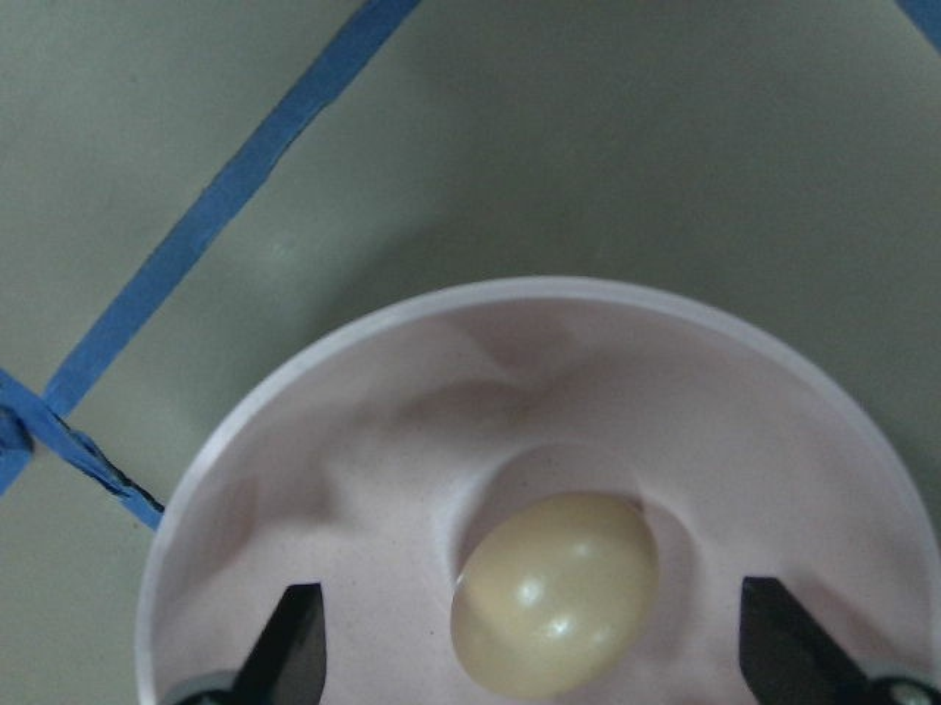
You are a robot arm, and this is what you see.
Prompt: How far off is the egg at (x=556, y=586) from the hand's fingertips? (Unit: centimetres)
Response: 0.7

